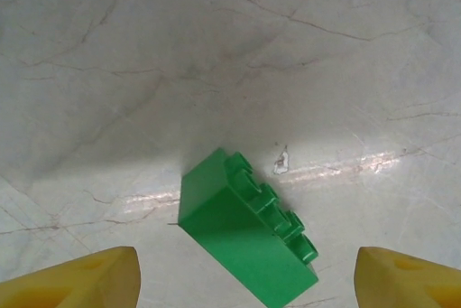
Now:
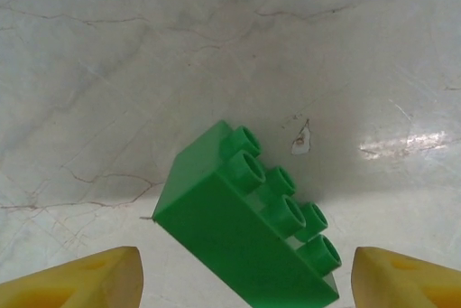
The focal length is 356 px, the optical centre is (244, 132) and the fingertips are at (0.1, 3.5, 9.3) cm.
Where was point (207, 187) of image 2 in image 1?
[221, 196]
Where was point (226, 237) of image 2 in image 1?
[234, 236]
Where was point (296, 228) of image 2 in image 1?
[286, 227]
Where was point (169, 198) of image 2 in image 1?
[188, 207]
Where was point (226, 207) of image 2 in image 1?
[235, 212]
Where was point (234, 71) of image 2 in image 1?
[229, 109]
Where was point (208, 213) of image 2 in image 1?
[221, 217]
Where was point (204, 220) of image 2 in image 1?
[218, 223]
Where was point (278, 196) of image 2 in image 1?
[270, 203]
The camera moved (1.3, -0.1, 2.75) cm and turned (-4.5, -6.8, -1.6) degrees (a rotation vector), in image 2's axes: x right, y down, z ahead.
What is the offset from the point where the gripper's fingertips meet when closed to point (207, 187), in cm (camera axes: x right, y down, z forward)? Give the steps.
Match in image 1: (221, 196)
Lens distortion: small
Without the rotation = (221, 196) rotated by (4.5, 6.8, 1.6) degrees = (262, 167)
Parallax in x = 262 - 207 = 55 px
Pixels from centre = 262 - 244 = 18 px
Depth = (focal length * move right - pixels from centre * move ahead) / parallax = (356 * 1.3 - 18 * 2.75) / 55 = (462.8 - 49.5) / 55 = 413.3 / 55 = 7.5 cm
Right of the camera = (x - centre x) * depth / focal length = (207 - 244) * 7.5 / 356 = -0.8 cm
Down from the camera = (y - centre y) * depth / focal length = (187 - 132) * 7.5 / 356 = 1.2 cm
From the fingertips = (right, down, depth) - fingertips = (-0.8, 1.2, 7.5) - (0.1, 3.5, 9.3) = (-0.9, -2.3, -1.8) cm
If I closed now, would that point be between the fingertips? no
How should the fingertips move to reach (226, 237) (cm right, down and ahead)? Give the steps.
Match in image 1: (234, 236)
Lens distortion: small
Without the rotation = (234, 236) rotated by (4.5, 6.8, 1.6) degrees = (274, 207)
Parallax in x = 274 - 226 = 48 px
Pixels from centre = 274 - 244 = 30 px
Depth = (focal length * move right - pixels from centre * move ahead) / parallax = (356 * 1.3 - 30 * 2.75) / 48 = (462.8 - 82.5) / 48 = 380.3 / 48 = 7.9 cm
Right of the camera = (x - centre x) * depth / focal length = (226 - 244) * 7.9 / 356 = -0.4 cm
Down from the camera = (y - centre y) * depth / focal length = (237 - 132) * 7.9 / 356 = 2.3 cm
From the fingertips = (right, down, depth) - fingertips = (-0.4, 2.3, 7.9) - (0.1, 3.5, 9.3) = (-0.5, -1.2, -1.4) cm
If I closed now, would that point be between the fingertips? maybe
